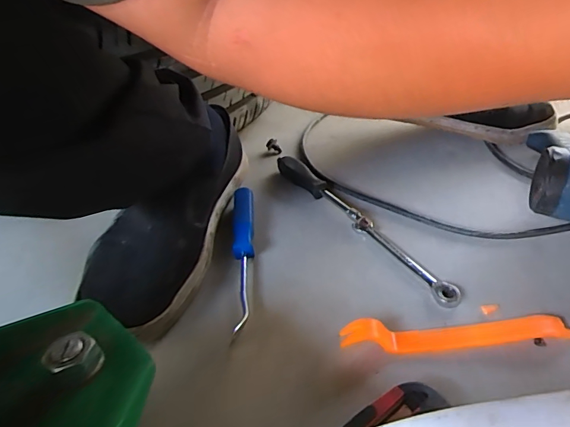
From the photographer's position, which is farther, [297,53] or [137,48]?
[137,48]

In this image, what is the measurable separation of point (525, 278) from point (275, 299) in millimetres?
237

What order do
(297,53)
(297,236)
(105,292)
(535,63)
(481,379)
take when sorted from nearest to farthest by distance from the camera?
(535,63) < (297,53) < (481,379) < (105,292) < (297,236)

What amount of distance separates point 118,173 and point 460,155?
42.2 centimetres

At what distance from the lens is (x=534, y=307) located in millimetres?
351

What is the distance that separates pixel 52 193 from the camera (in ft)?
0.976

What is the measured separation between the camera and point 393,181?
20.98 inches

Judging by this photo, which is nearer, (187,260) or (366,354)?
(366,354)

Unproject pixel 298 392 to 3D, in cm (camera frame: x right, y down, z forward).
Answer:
(1.1, 13.8, 32.8)

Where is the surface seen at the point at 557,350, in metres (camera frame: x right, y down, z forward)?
(0.221, 0.111, 0.321)

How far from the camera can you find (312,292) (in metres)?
0.397

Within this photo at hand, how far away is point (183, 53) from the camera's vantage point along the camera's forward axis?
219 millimetres

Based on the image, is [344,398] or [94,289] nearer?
[344,398]

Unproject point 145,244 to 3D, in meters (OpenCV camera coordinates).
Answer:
(-0.122, 0.028, 0.396)

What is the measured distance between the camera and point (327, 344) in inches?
13.92

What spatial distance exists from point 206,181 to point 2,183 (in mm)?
186

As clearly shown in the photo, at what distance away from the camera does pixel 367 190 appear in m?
0.519

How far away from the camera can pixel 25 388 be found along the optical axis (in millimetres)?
258

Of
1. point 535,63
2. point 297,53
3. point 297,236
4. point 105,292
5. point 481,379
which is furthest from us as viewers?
point 297,236

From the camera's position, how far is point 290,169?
1.771ft

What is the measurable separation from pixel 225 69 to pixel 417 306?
266 mm

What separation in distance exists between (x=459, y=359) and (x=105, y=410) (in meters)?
0.250

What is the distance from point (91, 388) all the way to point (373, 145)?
0.479 m
